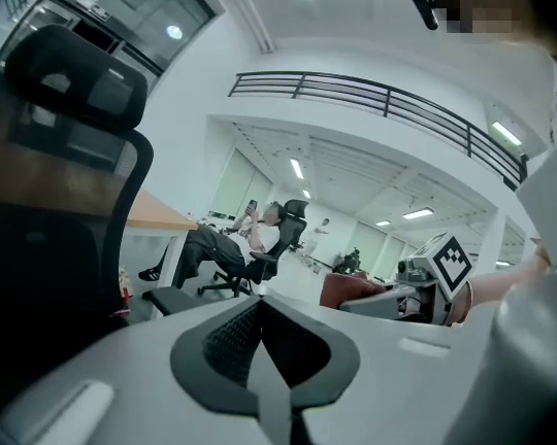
What's the distance to the point at (141, 130) from the camera position? Answer: Approximately 5.5 ft
checking depth order, the point at (238, 83) or the point at (233, 198) nearer the camera? Answer: The point at (238, 83)
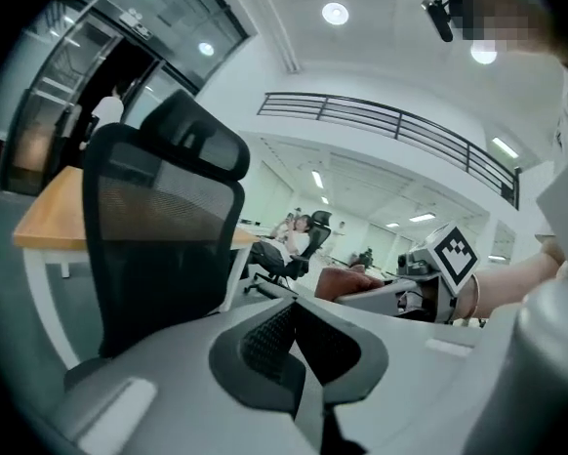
What's the distance to the point at (179, 114) from the camera position? Answer: Approximately 0.8 ft
checking depth order, the point at (408, 297) or the point at (356, 224) nearer the camera? Answer: The point at (408, 297)
